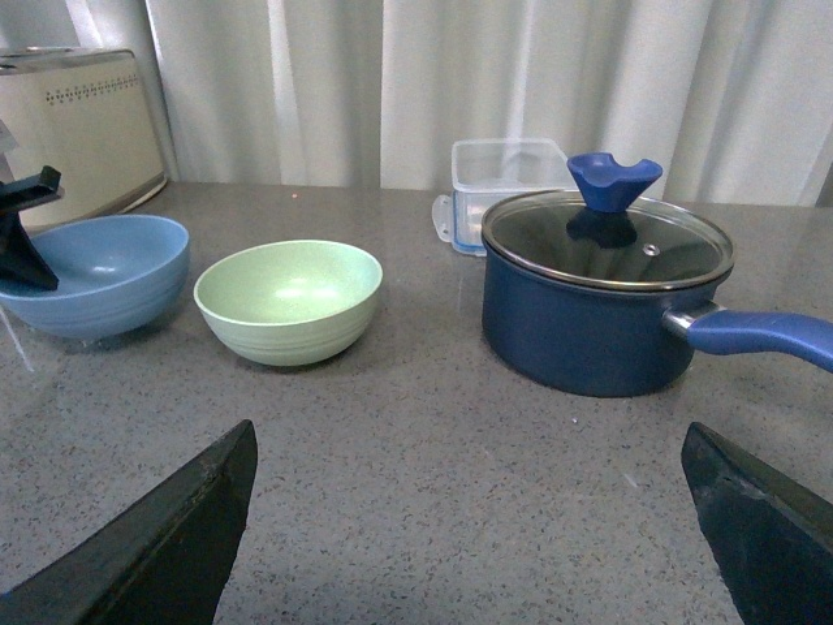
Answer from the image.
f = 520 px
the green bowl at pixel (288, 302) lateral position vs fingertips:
11.7 cm left
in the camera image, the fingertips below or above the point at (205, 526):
above
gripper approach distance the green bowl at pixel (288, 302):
30.7 cm
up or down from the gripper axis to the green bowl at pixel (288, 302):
down
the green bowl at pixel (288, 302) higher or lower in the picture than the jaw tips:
higher
